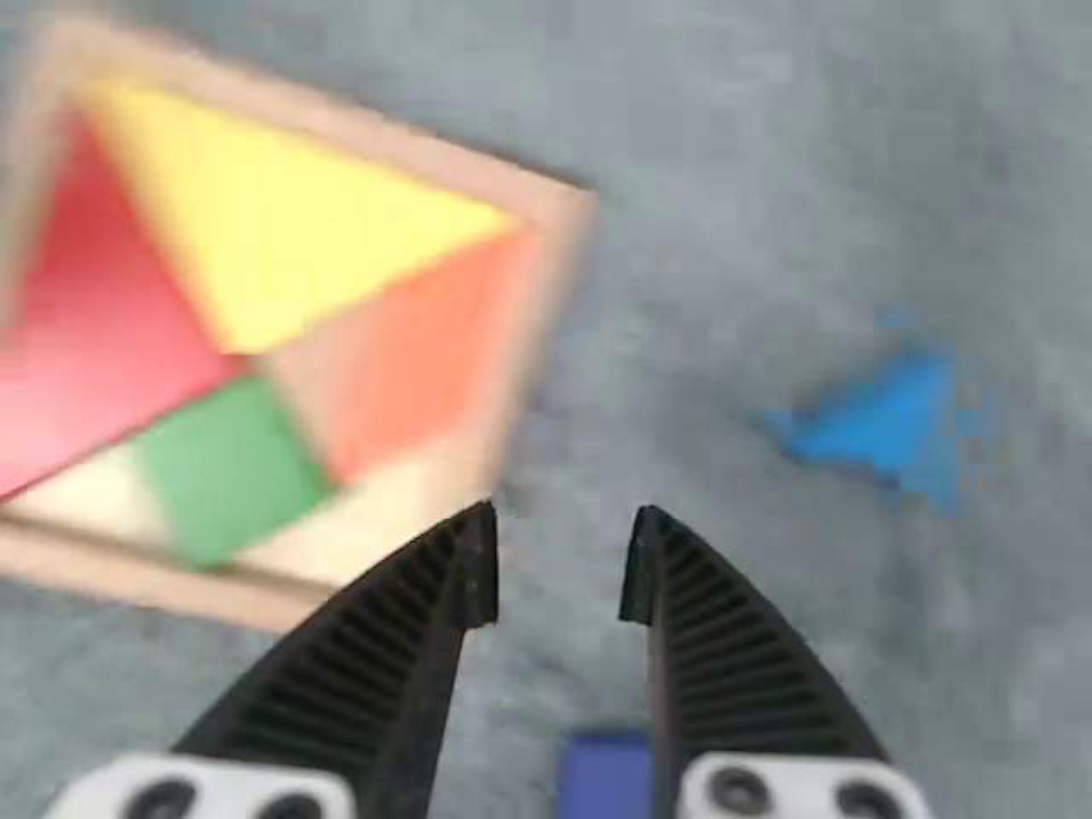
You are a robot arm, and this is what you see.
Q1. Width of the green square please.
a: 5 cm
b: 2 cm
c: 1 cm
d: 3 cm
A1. d

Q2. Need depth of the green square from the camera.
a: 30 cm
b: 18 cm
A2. b

